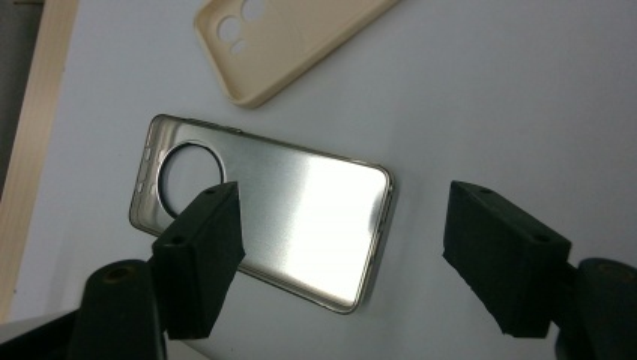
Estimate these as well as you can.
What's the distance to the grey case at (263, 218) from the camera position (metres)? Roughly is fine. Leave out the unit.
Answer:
0.20
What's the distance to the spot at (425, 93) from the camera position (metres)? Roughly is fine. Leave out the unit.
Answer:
0.17
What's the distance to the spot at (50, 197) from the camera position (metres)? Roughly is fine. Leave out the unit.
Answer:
0.29
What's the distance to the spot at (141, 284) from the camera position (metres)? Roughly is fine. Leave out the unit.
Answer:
0.06
